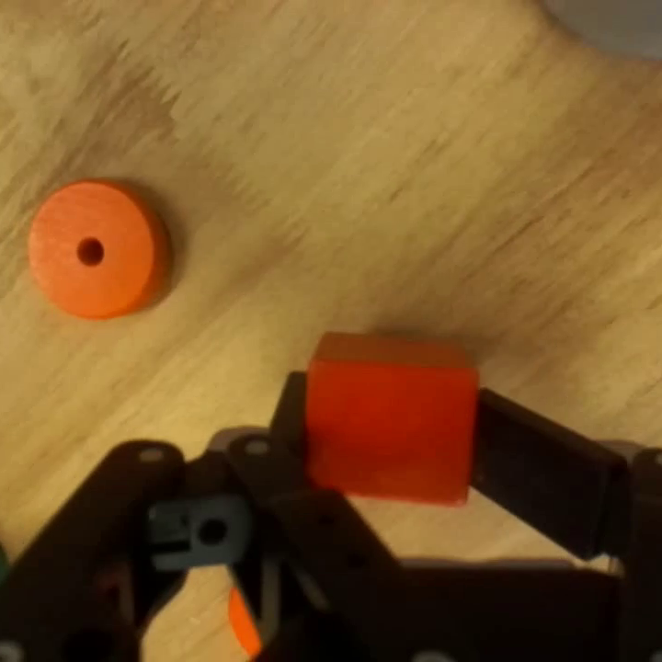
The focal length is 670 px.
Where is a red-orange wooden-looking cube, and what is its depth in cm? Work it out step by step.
Position in the image: (393, 439)
Edges: (305, 410), (474, 427)
Apparent size = sqrt((474 - 305)^2 + (427 - 410)^2) = 170 px
Real size ≈ 3.4 cm
Distance = focal length * real size / apparent size = 670 * 3.4 / 170 = 13.4 cm
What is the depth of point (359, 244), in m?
0.174
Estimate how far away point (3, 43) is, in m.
0.181
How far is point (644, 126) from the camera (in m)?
0.157
